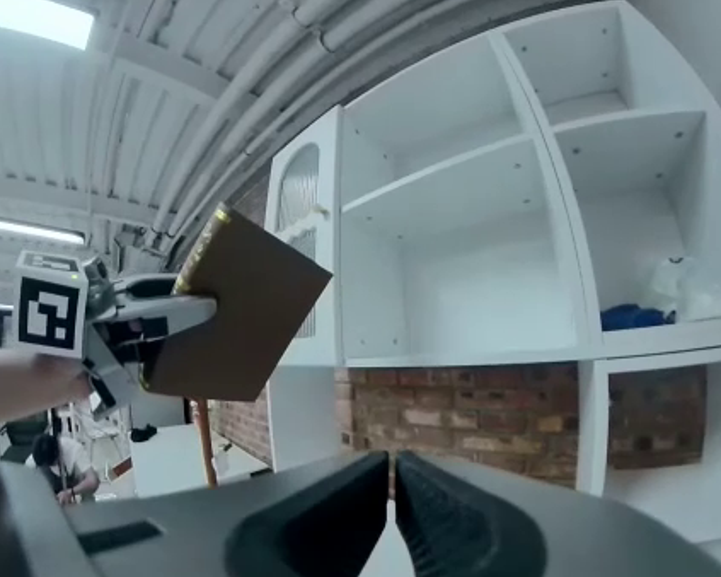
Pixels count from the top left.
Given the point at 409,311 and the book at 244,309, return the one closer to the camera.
The book at 244,309

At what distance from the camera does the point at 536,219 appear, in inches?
19.5 in

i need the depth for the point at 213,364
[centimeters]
28.6 cm

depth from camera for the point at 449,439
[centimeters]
59.9 cm

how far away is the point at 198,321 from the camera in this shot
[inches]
9.3 in

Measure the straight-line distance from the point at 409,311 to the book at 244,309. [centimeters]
46.5 cm

